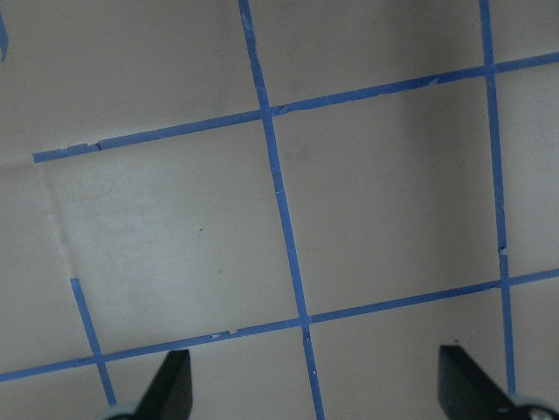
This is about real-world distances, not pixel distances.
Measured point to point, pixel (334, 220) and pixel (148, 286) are 22 cm apart.
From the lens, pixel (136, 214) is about 44 cm away.
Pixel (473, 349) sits 49 cm from the camera.
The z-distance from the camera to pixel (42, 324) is 47 cm.
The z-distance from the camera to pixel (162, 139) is 43 cm.
